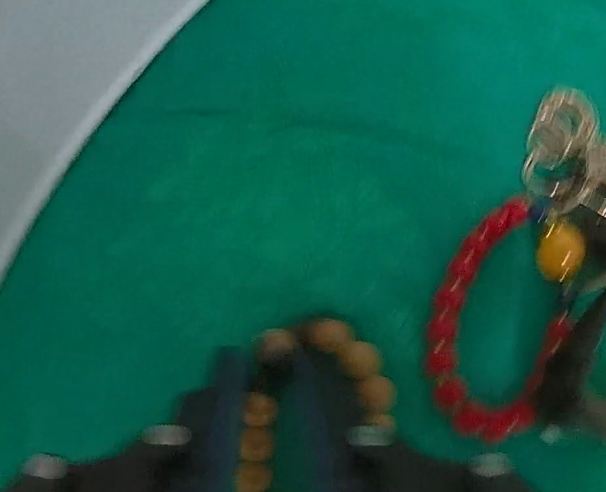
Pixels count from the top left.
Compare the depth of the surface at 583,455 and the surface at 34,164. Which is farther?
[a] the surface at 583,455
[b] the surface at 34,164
b
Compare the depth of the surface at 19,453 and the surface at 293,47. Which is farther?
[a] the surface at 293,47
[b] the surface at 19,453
a
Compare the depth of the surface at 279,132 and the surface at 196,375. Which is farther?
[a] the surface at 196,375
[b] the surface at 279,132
b
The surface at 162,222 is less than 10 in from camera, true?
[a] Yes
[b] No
a
